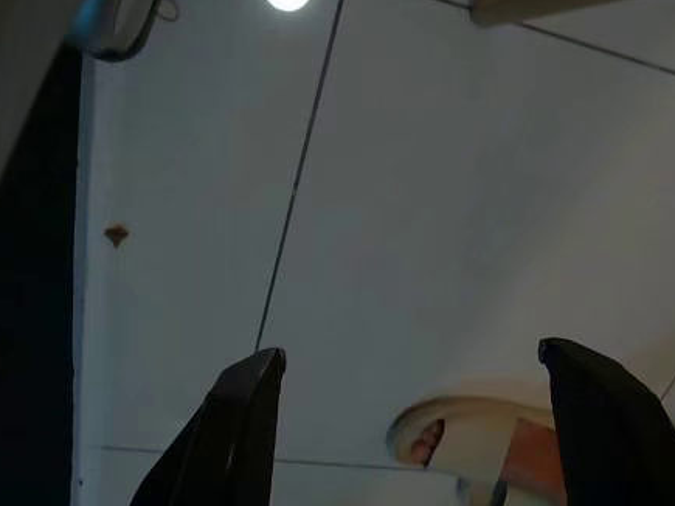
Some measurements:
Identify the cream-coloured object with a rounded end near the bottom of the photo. A sandal or slipper on a foot
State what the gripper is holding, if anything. Nothing
please estimate depth for point (475, 117)
Measure in inches. A rough figure will do. Digits only. 23
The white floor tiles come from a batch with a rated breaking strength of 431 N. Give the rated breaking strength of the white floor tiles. 431 N
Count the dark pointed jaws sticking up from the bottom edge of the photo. There are two dark pointed jaws.
Work out how far the tiled floor at (486, 157) is from the camera's viewpoint. Measure in inches. A rough figure will do. Digits only. 24
